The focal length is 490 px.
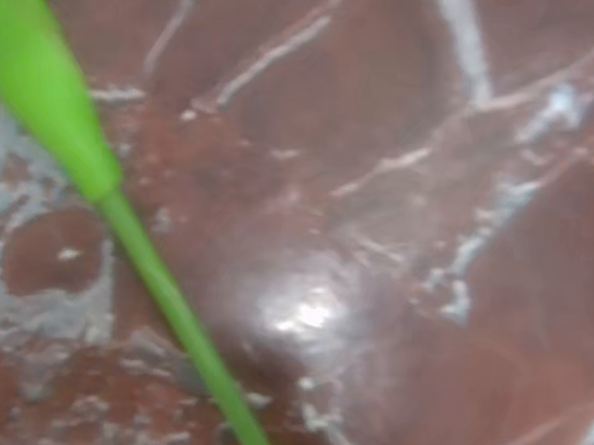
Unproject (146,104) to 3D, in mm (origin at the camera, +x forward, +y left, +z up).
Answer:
(89, 28, 20)

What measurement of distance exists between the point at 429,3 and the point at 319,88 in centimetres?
2.5

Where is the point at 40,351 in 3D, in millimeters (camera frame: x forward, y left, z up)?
(84, 49, -23)

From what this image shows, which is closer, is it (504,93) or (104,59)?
(104,59)

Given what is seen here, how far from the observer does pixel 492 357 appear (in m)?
0.118

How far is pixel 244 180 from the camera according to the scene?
0.096 m

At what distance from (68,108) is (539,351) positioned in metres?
0.108

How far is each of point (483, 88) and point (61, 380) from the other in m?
0.098

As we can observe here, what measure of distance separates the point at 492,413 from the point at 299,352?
4.6 centimetres

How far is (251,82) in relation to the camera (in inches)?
3.75

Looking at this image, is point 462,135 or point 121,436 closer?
point 121,436

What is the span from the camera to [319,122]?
10.1cm

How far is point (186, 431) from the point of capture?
0.314ft

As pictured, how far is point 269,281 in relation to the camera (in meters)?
0.099

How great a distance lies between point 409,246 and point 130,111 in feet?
0.200

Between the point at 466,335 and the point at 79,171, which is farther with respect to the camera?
the point at 466,335

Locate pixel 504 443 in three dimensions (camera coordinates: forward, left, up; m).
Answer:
(0.121, -0.043, -0.046)

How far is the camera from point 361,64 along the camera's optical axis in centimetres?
10.3

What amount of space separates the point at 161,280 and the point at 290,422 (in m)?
0.040

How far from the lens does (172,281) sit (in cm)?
9.2

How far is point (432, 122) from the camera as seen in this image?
109mm
